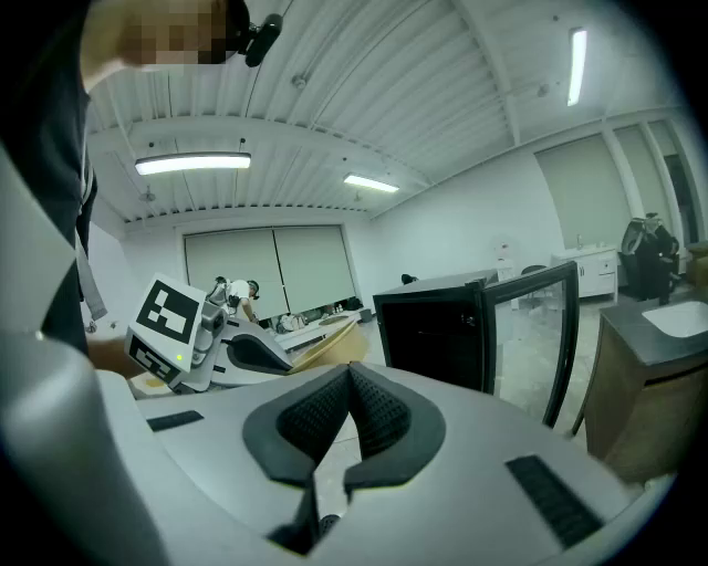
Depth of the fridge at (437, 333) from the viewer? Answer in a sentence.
The camera sees the fridge at (437, 333) at a depth of 54.7 centimetres.
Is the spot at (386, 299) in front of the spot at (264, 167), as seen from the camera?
Yes
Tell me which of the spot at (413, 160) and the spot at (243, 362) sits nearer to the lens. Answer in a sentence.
Of the spot at (413, 160) and the spot at (243, 362), the camera is closer to the spot at (243, 362).
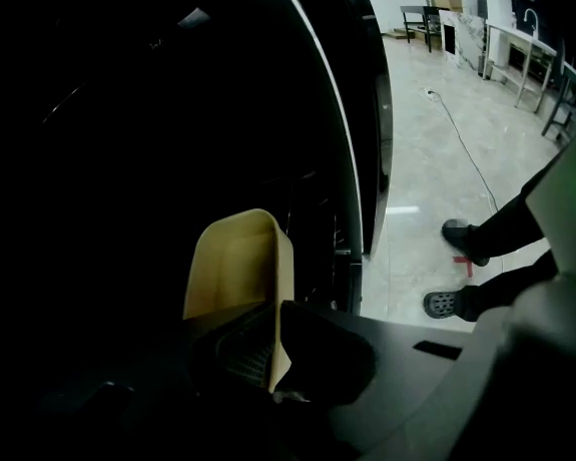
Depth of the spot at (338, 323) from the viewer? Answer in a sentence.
The camera sees the spot at (338, 323) at a depth of 6.5 centimetres.
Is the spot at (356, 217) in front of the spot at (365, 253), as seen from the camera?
Yes
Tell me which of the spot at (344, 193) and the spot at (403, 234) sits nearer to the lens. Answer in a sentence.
Of the spot at (344, 193) and the spot at (403, 234), the camera is closer to the spot at (344, 193).
